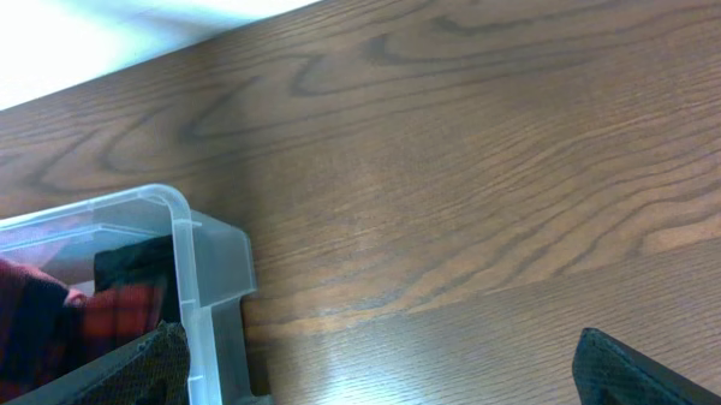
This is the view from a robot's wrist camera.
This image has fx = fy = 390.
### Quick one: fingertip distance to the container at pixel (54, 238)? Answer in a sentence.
The container at pixel (54, 238) sits 13.4 in from the gripper's fingertips.

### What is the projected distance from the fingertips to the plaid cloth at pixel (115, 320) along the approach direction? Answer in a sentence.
The fingertips would come level with the plaid cloth at pixel (115, 320) after a forward move of 7.3 in.

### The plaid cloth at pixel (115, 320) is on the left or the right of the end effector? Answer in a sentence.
To bring the tool in line with the plaid cloth at pixel (115, 320), nudge it left.

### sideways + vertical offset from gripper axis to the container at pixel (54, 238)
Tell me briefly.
Move the gripper 10.4 in left and 3.0 in down.

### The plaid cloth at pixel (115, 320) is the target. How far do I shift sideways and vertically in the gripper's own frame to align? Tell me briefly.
Move the gripper 8.8 in left and 5.7 in down.

